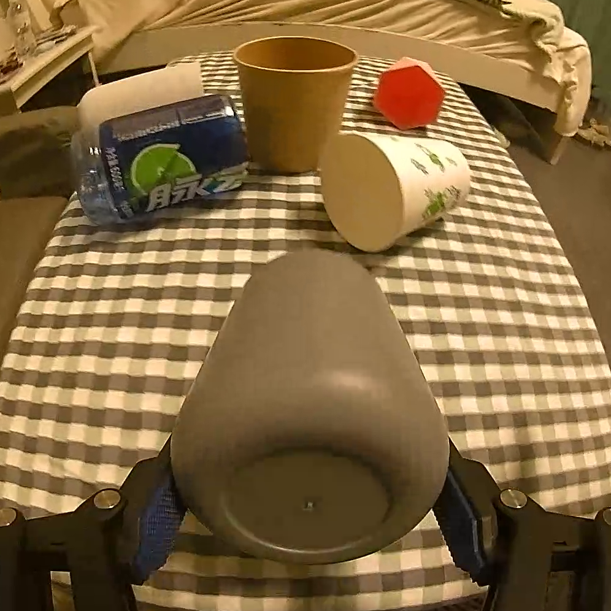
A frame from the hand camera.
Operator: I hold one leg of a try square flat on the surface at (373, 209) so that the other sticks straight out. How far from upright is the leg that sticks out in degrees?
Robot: 81
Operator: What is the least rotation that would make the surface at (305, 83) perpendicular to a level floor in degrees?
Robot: 6
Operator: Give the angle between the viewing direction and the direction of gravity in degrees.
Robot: 34
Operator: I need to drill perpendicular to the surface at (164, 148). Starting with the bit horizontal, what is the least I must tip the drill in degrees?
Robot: 33
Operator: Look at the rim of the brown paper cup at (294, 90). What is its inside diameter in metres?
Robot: 0.08
